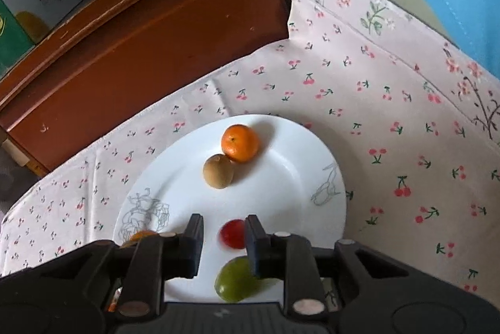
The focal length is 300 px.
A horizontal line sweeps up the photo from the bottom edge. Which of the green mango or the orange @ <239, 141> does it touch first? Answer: The green mango.
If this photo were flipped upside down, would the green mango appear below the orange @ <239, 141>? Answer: No.
